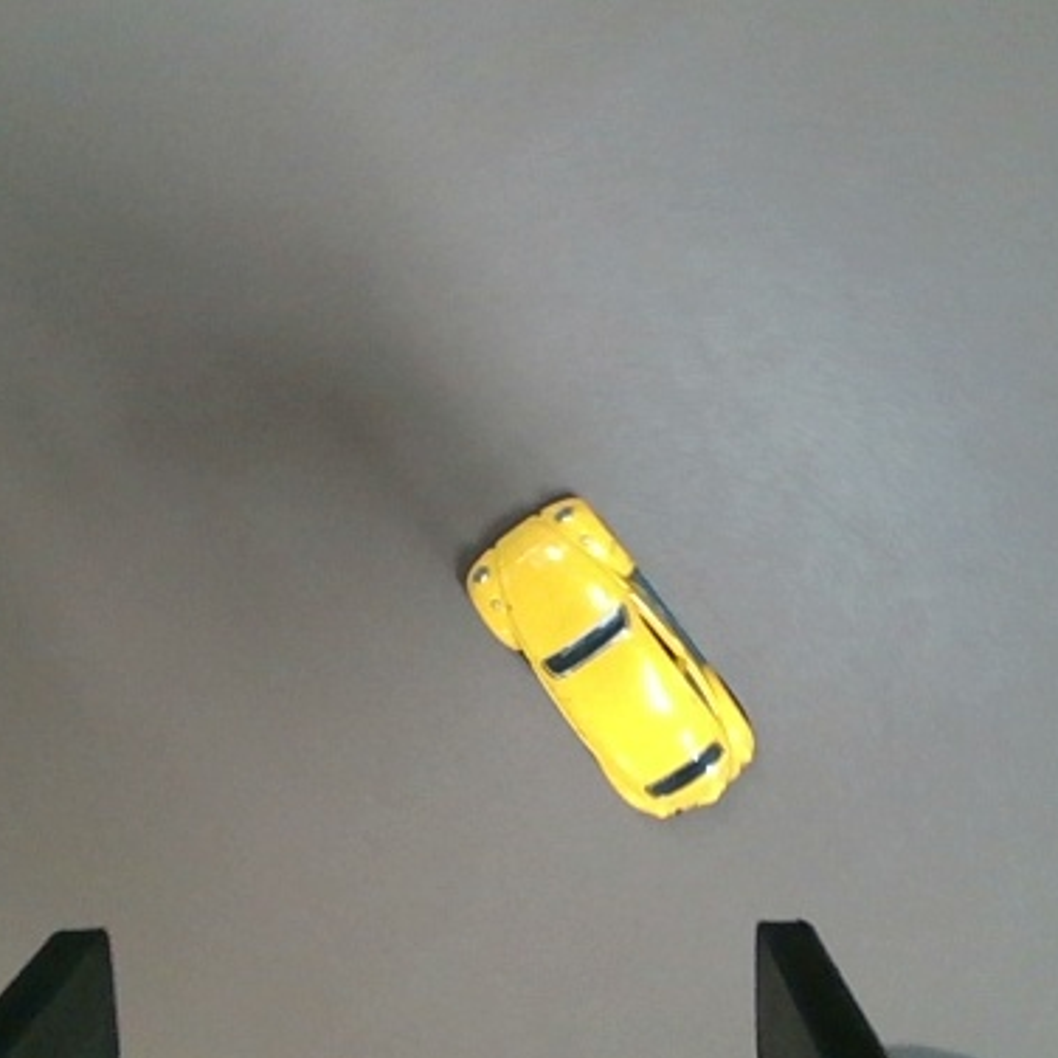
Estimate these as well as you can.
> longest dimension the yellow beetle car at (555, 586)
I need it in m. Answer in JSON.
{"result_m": 0.095}
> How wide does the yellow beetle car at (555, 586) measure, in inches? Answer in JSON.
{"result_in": 1.6}
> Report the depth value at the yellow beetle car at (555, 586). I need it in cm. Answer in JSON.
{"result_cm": 29.5}
